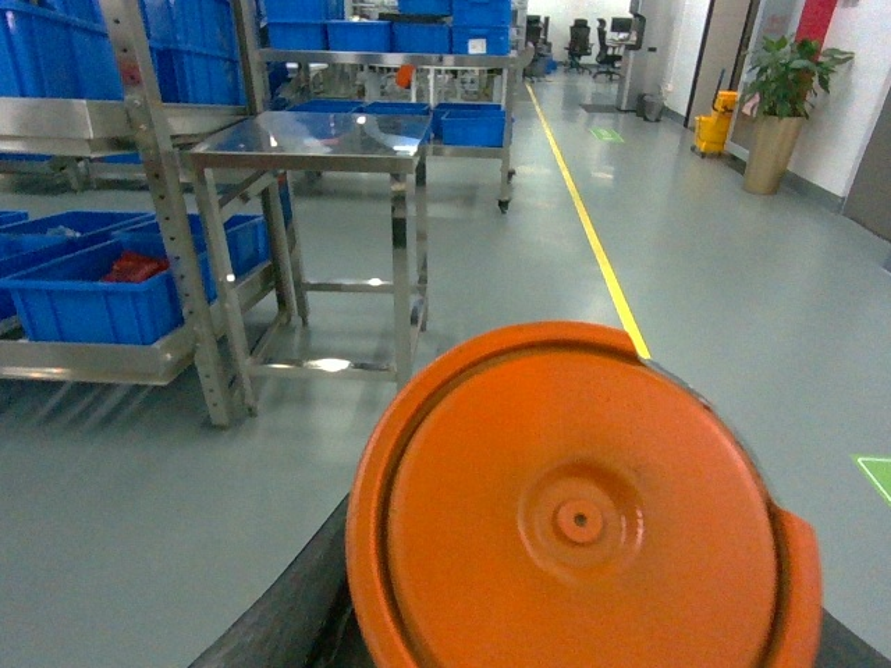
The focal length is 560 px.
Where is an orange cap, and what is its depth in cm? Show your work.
Position in the image: (558, 508)
Endpoints: (352, 495), (767, 495)
Apparent size = 767 - 352 = 415 px
True size ~ 5.3 cm
Distance = focal length * true size / apparent size = 560 * 5.3 / 415 = 7.2 cm
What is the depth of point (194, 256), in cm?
136.5
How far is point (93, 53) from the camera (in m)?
1.180
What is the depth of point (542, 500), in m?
0.070
